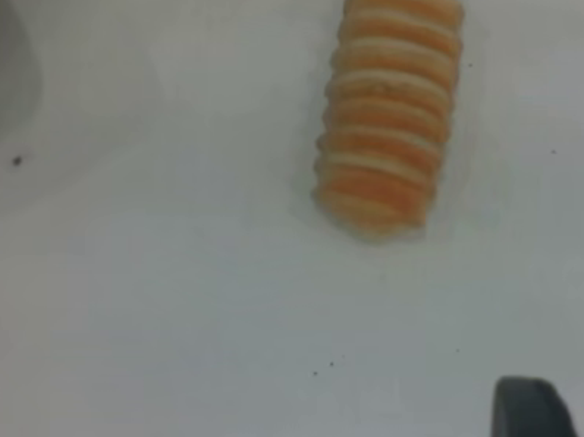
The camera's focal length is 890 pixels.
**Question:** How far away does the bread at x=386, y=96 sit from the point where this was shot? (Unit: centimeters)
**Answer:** 42.2 cm

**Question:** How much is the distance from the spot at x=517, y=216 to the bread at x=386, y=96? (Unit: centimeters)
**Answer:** 8.9 cm

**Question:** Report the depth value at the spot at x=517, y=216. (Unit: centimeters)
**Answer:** 43.8 cm

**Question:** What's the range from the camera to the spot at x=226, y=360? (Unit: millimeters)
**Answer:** 422 mm

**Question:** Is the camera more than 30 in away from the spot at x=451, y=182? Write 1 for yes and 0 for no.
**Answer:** 0

